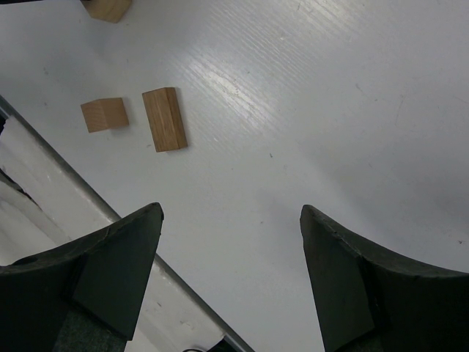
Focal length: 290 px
A grasp on the loose cube requires a jaw opening of about 0.040 metres.
The picture puts the oblong block at a depth of 0.276 metres.
The picture puts the loose cube at a depth of 0.286 metres.
